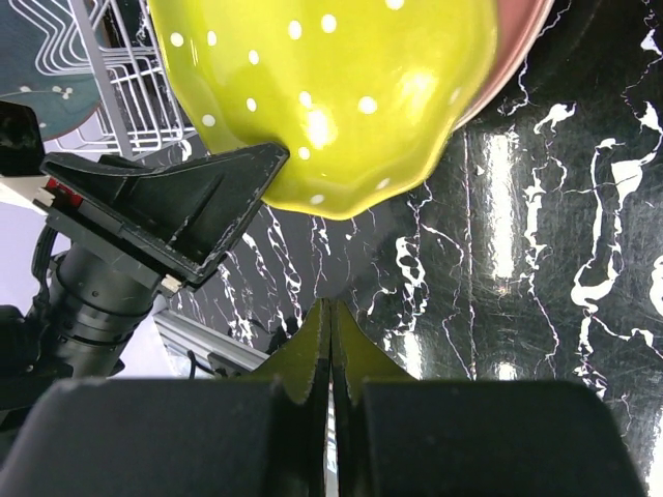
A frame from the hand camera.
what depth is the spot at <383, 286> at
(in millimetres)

around 361 millimetres

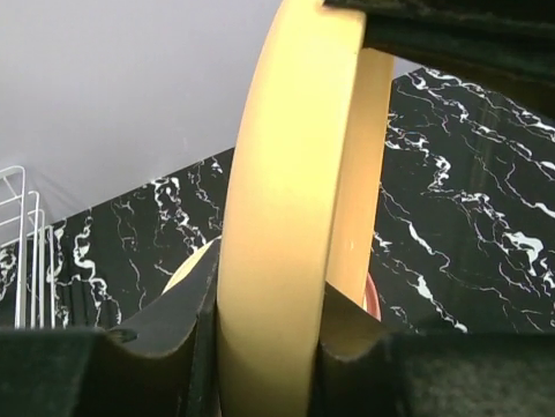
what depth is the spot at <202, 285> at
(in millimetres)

around 102 millimetres

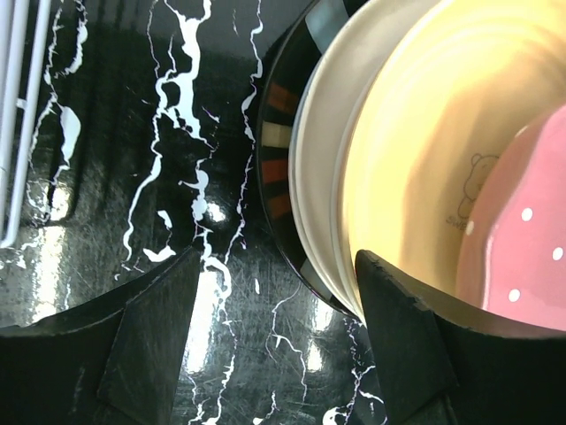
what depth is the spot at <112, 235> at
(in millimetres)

around 185 millimetres

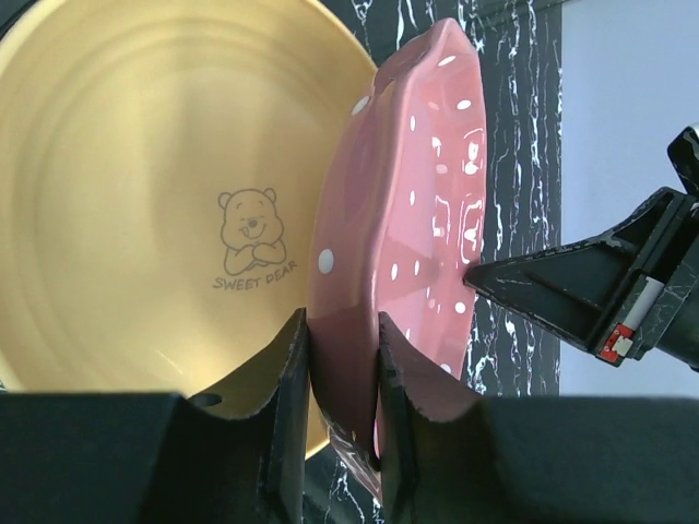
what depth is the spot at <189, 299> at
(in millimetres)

around 163 millimetres

